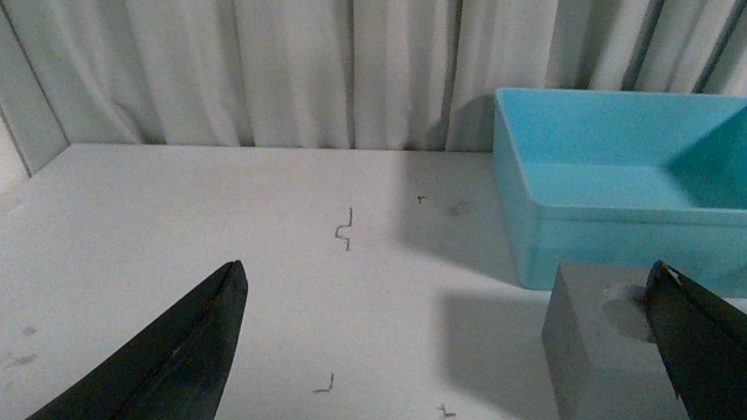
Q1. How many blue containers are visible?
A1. One

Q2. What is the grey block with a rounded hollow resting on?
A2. The pale tabletop

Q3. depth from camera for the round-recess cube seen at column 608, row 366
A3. About 11.3 inches.

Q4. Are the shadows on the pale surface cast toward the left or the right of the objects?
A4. Toward the left

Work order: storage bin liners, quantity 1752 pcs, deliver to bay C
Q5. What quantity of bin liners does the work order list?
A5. 1752 pcs

